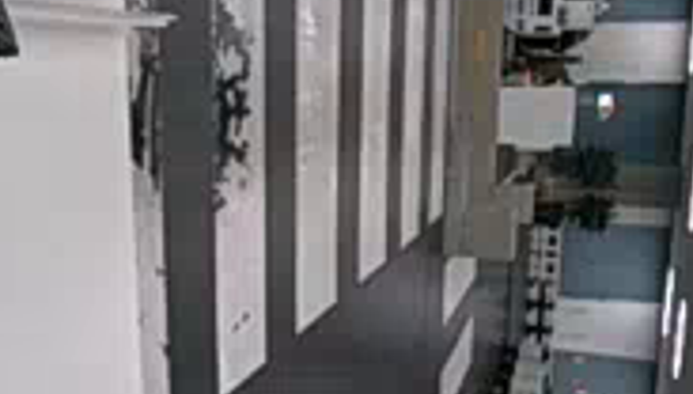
Measure how far the surface at (100, 263) and the surface at (327, 263) are from each other.
1) 3.09 m
2) 5.68 m
1
Say how far the surface at (361, 89) is from the surface at (376, 346).
1) 3.08 m
2) 0.75 m
3) 1.52 m
3
Which has more distance from the camera: the surface at (376, 346) or the surface at (100, 263)?
1) the surface at (100, 263)
2) the surface at (376, 346)
2
Estimate the extra distance from the camera to the surface at (331, 350) compared with the surface at (202, 270).
1) 2.56 m
2) 4.88 m
3) 1.35 m
3
Find the distance between the surface at (111, 20) and the camera.
1) 0.56 m
2) 1.20 m
3) 0.38 m
4) 0.82 m
1
How far is the surface at (361, 89) from where the picture was taken?
1) 1.27 m
2) 2.26 m
3) 7.13 m
4) 4.02 m
4
Compute the depth of the surface at (327, 263) in camera coordinates.
1) 2.27 m
2) 3.67 m
2
Kindly provide the distance between the surface at (331, 350) and the surface at (111, 20).
1) 1.12 m
2) 0.65 m
3) 1.93 m
4) 3.34 m
4
